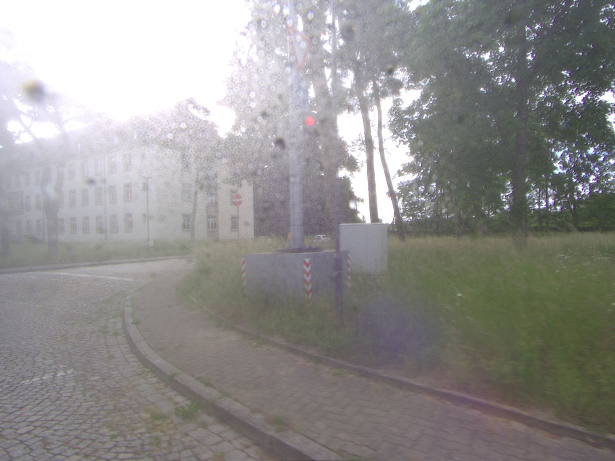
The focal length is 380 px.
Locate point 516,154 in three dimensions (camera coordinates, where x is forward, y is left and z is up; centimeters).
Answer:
(1564, -882, 309)

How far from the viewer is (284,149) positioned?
22.9ft

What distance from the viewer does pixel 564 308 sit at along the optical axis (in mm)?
3946

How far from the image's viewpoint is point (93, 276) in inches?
594

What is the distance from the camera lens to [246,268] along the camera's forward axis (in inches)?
258

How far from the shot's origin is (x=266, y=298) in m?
6.19

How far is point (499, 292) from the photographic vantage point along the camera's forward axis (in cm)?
456

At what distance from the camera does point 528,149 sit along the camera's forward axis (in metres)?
16.4

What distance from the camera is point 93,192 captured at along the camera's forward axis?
50.0m

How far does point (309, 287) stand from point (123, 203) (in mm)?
46781

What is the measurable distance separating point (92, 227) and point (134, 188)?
9.74 meters

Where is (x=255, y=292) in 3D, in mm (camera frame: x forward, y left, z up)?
(6251, 861, -992)

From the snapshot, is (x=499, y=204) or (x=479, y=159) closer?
(x=479, y=159)

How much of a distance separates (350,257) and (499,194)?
13211 mm

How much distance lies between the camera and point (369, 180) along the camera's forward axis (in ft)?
59.3

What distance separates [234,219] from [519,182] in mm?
43179

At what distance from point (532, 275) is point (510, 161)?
12.5 metres

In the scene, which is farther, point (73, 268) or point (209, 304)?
point (73, 268)

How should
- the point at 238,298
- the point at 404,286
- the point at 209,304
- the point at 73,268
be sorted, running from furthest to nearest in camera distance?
the point at 73,268 > the point at 209,304 > the point at 238,298 > the point at 404,286

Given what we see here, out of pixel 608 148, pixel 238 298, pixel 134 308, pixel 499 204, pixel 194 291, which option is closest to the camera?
pixel 238 298

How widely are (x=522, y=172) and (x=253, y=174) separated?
13701 mm

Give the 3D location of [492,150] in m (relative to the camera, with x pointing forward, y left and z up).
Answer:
(15.25, -7.62, 3.15)

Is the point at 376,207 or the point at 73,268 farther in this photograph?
the point at 73,268
